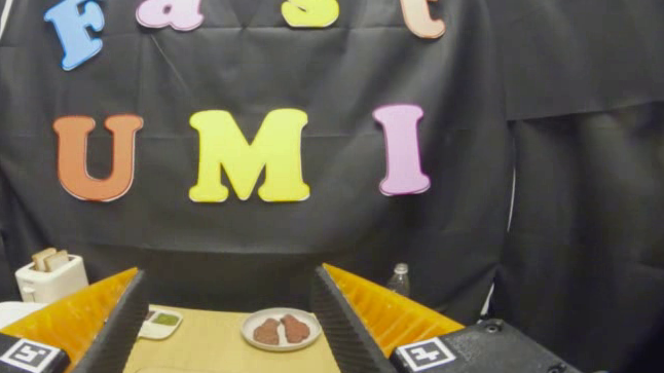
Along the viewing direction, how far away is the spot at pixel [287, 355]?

26.9 inches

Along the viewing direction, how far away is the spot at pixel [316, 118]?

39.6 inches

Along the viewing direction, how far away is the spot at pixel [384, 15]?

40.8 inches

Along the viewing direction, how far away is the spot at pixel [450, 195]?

42.3 inches

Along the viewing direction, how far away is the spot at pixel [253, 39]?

37.1 inches

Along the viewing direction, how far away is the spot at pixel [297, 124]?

39.1 inches

